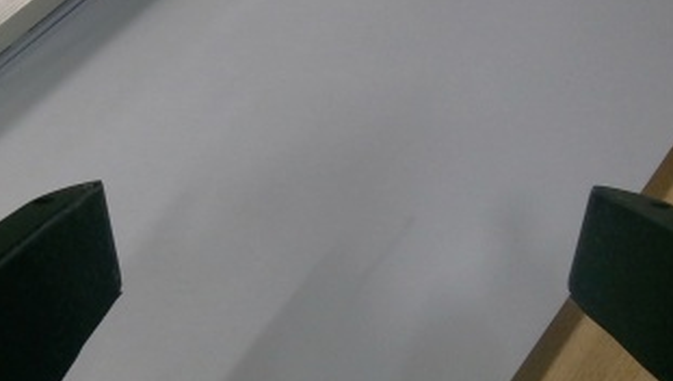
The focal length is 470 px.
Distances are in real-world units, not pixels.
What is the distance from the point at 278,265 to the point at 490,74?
9.7 centimetres

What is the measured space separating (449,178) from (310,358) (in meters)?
0.068

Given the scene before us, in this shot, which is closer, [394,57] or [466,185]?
[466,185]

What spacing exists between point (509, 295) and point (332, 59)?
4.23 inches

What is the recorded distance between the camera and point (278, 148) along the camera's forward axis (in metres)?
0.164

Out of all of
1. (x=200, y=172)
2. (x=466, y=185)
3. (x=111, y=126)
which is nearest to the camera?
(x=466, y=185)

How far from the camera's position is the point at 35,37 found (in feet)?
0.722

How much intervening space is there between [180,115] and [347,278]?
9.5cm

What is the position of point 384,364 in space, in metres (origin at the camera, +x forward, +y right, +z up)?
(0.121, 0.012, -0.045)

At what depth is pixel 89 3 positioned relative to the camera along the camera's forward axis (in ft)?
0.761

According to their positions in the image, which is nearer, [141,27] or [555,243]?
[555,243]

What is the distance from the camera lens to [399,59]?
0.176m

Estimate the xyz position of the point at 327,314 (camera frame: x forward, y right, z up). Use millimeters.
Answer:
(130, -3, -35)

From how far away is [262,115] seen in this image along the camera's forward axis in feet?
0.568

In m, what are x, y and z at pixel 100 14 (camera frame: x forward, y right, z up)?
(0.226, -0.115, 0.086)

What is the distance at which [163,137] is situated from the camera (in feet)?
0.579

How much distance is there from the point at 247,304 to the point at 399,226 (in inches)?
1.98

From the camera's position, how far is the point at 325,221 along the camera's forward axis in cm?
14.6

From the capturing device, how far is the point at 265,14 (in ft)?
0.666

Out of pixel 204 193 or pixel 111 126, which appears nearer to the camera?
pixel 204 193

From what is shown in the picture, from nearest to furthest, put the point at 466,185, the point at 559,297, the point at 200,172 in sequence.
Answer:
the point at 559,297, the point at 466,185, the point at 200,172

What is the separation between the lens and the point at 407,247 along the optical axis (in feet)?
0.448

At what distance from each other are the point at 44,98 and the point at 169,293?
0.121m
